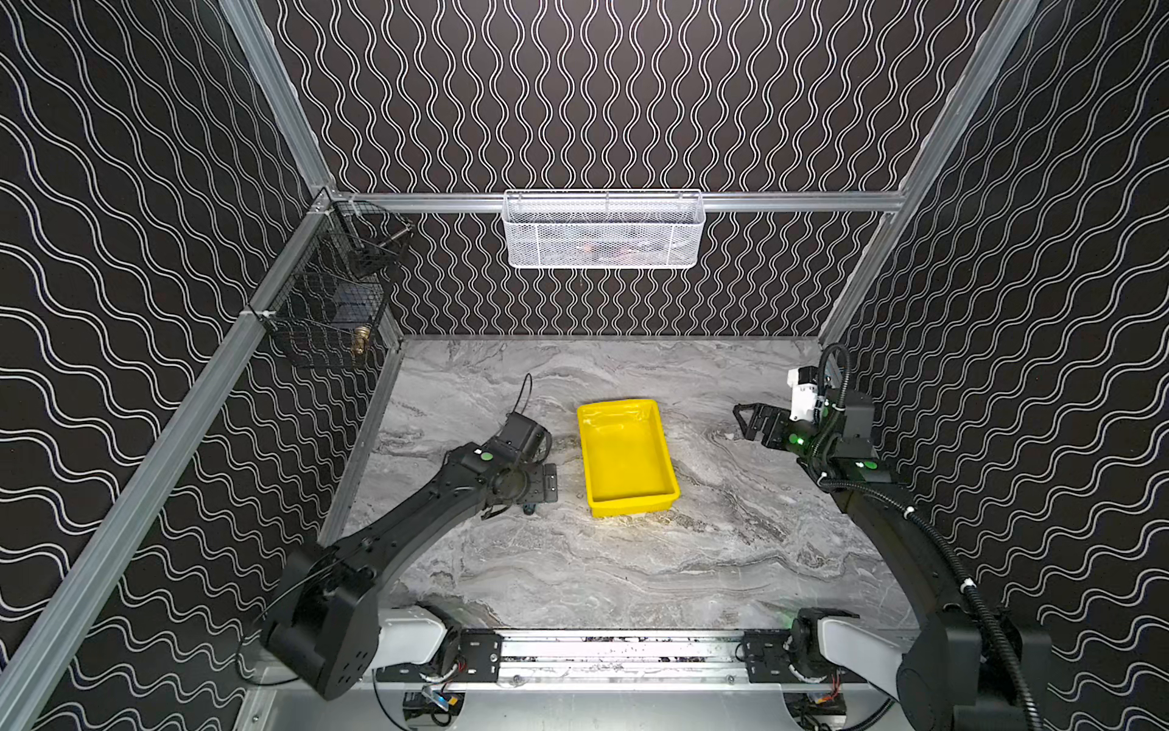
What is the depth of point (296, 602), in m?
0.425
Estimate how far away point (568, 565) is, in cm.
85.7
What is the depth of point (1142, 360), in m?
0.533
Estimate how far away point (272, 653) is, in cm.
43.4
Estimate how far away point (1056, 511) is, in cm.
64.1
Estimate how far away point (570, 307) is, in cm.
120.4
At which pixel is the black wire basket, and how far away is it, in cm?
(331, 301), 93.5 cm
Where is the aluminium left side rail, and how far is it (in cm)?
(222, 396), 63.6 cm
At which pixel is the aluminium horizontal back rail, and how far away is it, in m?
(340, 202), 0.928 m
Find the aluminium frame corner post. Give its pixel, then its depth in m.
(976, 65), 0.762 m
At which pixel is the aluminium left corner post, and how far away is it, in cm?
(256, 41), 72.2 cm
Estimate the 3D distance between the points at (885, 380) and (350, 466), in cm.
123.2
